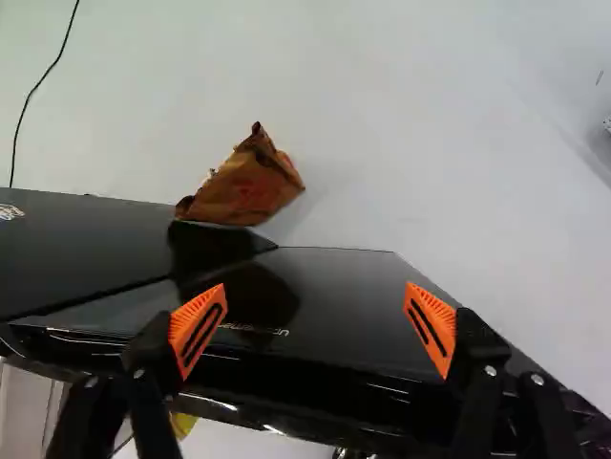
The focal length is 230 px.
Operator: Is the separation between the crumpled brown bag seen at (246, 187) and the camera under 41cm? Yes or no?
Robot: no
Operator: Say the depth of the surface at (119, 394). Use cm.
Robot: 10.1
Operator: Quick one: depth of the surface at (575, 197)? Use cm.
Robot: 78.5
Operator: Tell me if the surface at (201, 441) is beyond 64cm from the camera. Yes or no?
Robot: yes
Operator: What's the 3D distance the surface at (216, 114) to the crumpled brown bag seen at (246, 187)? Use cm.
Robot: 50.4
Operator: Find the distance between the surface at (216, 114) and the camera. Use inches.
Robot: 40.3
